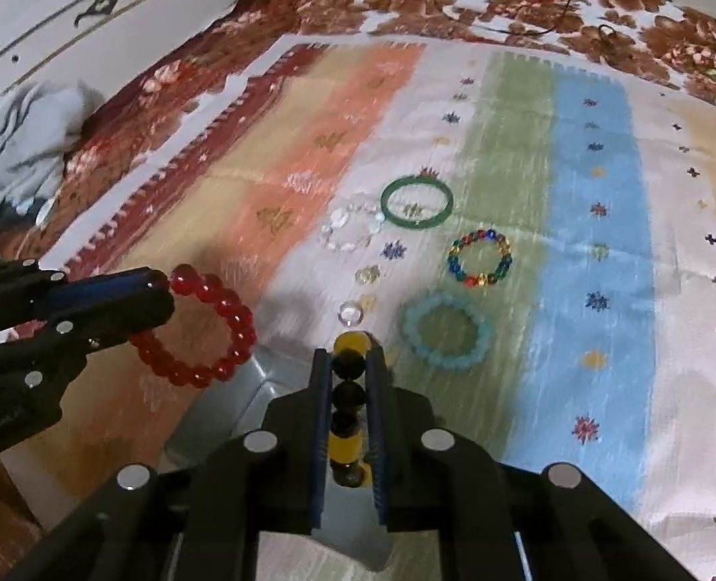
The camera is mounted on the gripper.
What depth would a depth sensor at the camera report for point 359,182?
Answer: approximately 43.5 cm
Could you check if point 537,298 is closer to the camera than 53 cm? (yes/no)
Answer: yes
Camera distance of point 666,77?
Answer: approximately 52.1 cm
